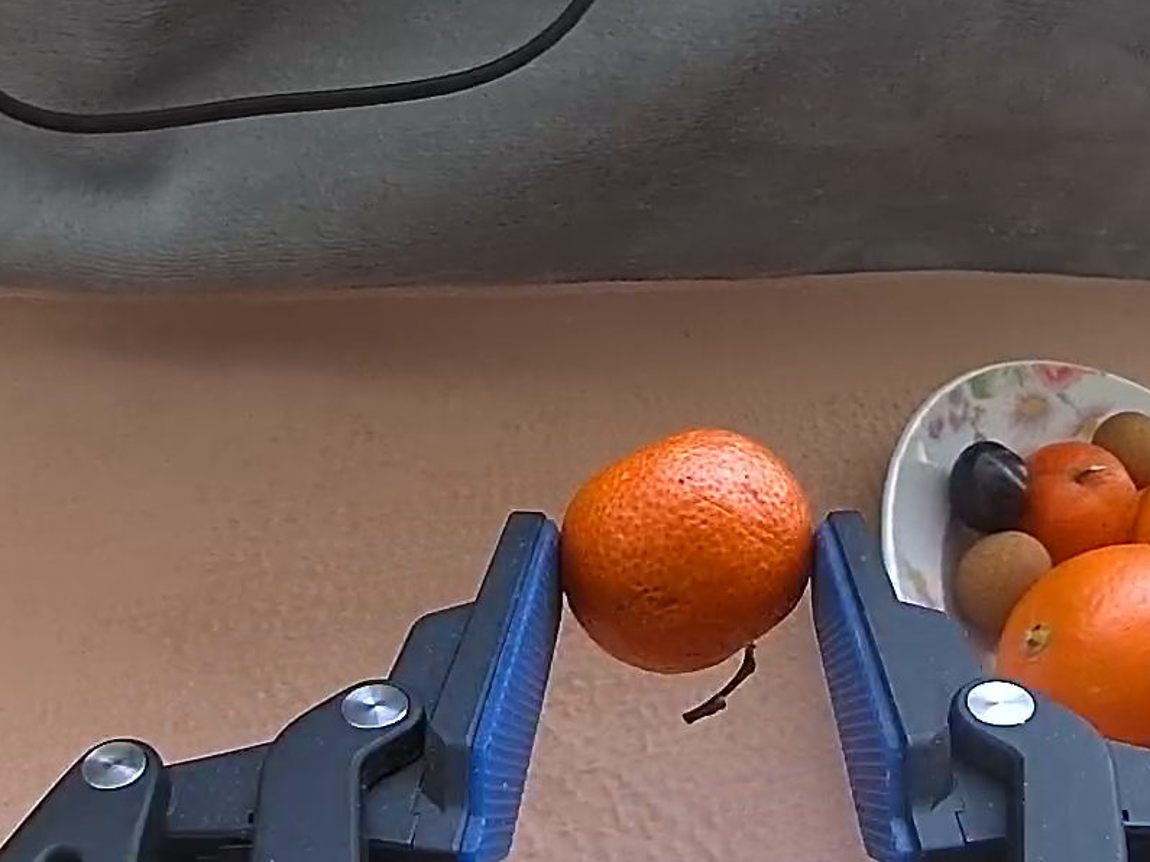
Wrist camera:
[request] Moving the peach cloth at [55, 505] away from the photo's centre by pulling: which side is the puller on, right or left?
[reply] left
[request] In a list sorted by decreasing x-coordinate, would an object exactly at the image centre come before or after the peach cloth at [55, 505]?
[reply] before
